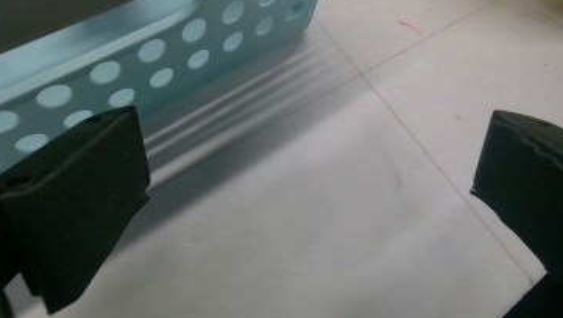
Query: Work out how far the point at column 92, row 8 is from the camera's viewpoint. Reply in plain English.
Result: The point at column 92, row 8 lies at roughly 7 centimetres from the camera.
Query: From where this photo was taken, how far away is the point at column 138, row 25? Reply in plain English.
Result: The z-distance from the camera to the point at column 138, row 25 is 15 centimetres.
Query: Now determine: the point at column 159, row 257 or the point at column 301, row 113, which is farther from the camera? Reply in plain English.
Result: Of the two, the point at column 159, row 257 and the point at column 301, row 113, the farther is the point at column 301, row 113.
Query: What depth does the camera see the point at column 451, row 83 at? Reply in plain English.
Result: The scene depth at the point at column 451, row 83 is 16 centimetres.
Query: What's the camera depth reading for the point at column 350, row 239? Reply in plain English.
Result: The scene depth at the point at column 350, row 239 is 13 centimetres.
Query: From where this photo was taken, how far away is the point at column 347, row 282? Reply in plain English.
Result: The image puts the point at column 347, row 282 at a depth of 12 centimetres.
